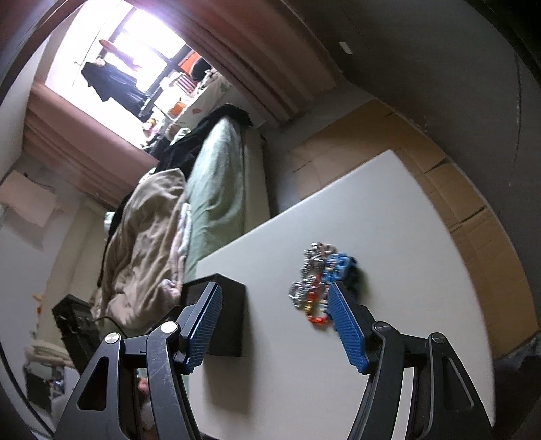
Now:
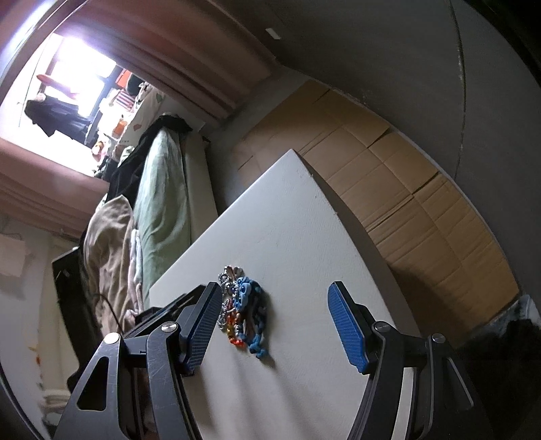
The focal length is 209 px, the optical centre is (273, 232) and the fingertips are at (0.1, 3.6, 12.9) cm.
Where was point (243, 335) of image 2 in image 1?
[326, 313]
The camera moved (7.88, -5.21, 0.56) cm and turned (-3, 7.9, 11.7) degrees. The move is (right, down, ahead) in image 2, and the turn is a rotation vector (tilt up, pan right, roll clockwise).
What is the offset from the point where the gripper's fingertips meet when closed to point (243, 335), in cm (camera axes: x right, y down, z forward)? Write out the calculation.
Match in image 1: (326, 313)
Lens distortion: too large to triangulate
Depth ≈ 20.4 cm
Right of the camera ≈ -3.2 cm
Down from the camera ≈ 11.1 cm
From the fingertips = (right, down, depth) − fingertips = (-3.2, 11.1, 20.4) − (0.1, 3.6, 12.9) = (-3.3, 7.5, 7.5) cm
Between the fingers? no
